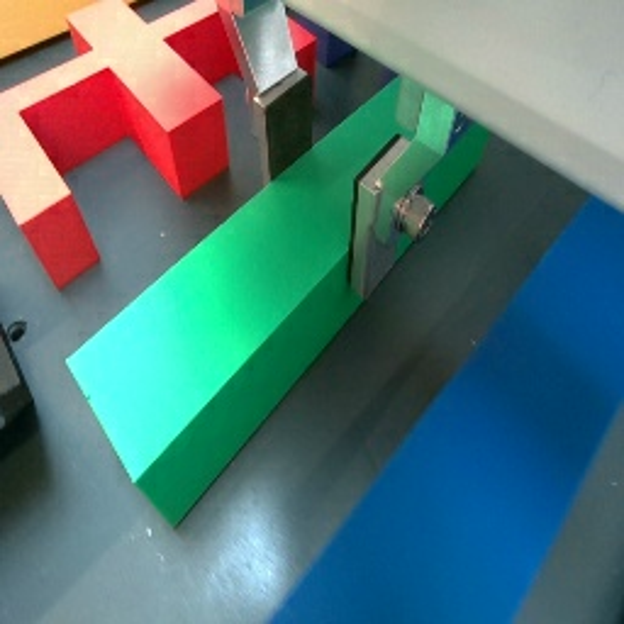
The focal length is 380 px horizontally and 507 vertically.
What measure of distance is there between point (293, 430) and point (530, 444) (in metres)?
0.076

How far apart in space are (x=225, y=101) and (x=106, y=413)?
163 mm

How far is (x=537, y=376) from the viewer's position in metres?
0.113

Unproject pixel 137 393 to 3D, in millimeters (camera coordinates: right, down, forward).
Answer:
(-50, 19, 114)

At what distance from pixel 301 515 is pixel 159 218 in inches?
4.82

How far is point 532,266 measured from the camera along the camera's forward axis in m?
0.180

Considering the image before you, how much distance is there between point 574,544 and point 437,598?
7.4 centimetres

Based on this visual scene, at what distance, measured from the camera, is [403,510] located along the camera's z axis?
9.5 centimetres

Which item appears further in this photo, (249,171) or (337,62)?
(337,62)

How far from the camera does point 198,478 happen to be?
0.130 metres

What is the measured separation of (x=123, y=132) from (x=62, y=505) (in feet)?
0.479

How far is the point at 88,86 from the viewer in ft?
0.596

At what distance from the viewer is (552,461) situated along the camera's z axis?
102 millimetres

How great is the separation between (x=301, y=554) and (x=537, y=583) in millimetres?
77

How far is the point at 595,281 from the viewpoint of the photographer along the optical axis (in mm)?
130

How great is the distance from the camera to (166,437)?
0.357ft

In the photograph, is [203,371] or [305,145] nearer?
[203,371]

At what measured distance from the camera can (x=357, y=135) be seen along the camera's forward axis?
0.557 ft

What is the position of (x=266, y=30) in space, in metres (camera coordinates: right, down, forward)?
(-0.013, -0.074, 0.132)

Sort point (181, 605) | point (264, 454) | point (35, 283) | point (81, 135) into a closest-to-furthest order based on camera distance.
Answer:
point (181, 605), point (264, 454), point (35, 283), point (81, 135)

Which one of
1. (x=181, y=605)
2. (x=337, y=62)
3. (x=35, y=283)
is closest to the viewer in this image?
(x=181, y=605)

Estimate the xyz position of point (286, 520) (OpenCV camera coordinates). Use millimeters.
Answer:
(-6, 53, 127)

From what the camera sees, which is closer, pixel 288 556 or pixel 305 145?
pixel 288 556
